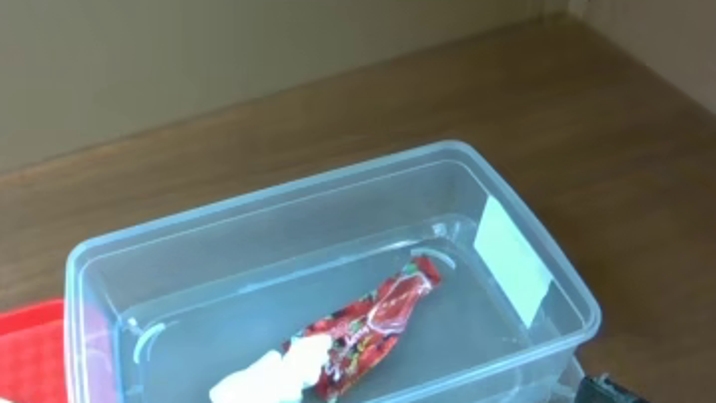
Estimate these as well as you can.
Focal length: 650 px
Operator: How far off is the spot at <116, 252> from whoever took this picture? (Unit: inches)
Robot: about 18in
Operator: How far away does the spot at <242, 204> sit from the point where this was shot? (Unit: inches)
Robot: about 19in
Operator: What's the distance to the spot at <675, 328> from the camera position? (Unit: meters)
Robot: about 0.52m
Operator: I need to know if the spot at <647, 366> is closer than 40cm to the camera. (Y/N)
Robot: N
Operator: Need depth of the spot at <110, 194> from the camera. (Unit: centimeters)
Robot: about 63cm
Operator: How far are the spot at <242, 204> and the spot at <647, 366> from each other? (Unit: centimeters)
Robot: about 31cm
